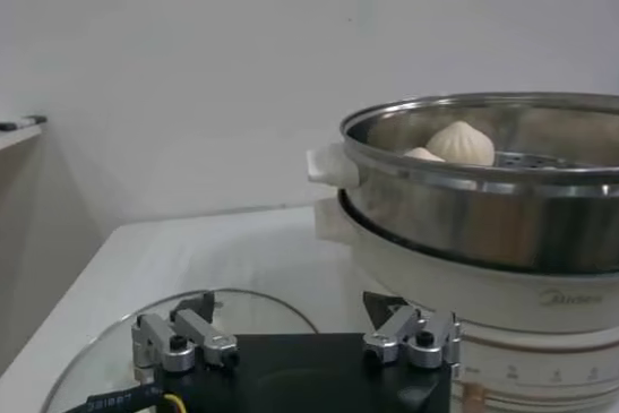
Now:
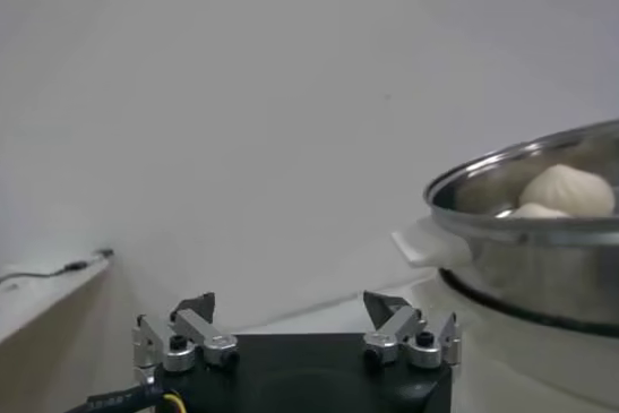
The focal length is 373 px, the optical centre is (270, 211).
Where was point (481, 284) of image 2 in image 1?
[361, 205]
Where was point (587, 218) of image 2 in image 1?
[437, 163]
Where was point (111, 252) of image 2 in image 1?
[44, 120]
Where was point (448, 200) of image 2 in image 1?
[363, 135]
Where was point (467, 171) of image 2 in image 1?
[385, 112]
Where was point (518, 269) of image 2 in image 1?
[386, 197]
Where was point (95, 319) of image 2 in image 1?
[23, 184]
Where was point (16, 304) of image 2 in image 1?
out of view
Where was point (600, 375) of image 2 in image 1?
[417, 282]
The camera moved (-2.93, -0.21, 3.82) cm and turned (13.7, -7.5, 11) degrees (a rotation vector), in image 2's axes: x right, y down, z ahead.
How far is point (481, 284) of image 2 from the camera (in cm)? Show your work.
Same point in image 1: (361, 205)
Lens distortion: small
Without the rotation = (361, 205) rotated by (-13.7, 7.5, -11) degrees = (423, 273)
Parallax in x = 423 - 481 = -58 px
Pixels from centre = 423 - 270 = 153 px
Depth = (focal length * move right - pixels from centre * move ahead) / parallax = (373 * (-2.93) - 153 * 3.82) / (-58) = (-1092.89 - 584.46) / (-58) = -1677.35 / (-58) = 28.9 cm
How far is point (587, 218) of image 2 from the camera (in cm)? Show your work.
Same point in image 1: (437, 163)
Lens distortion: small
Without the rotation = (437, 163) rotated by (-13.7, 7.5, -11) degrees = (492, 214)
Parallax in x = 492 - 587 = -95 px
Pixels from centre = 492 - 270 = 222 px
Depth = (focal length * move right - pixels from centre * move ahead) / parallax = (373 * (-2.93) - 222 * 3.82) / (-95) = (-1092.89 - 848.04) / (-95) = -1940.93 / (-95) = 20.4 cm
